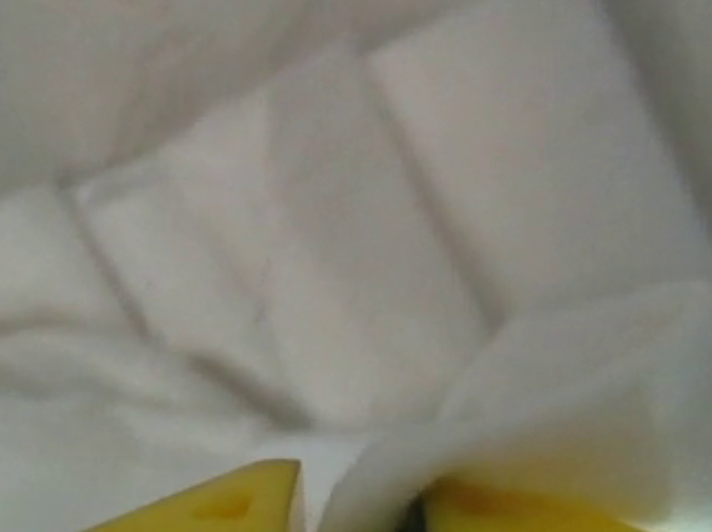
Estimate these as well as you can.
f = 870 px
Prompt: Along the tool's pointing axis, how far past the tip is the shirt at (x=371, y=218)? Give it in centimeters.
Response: 6.9 centimeters

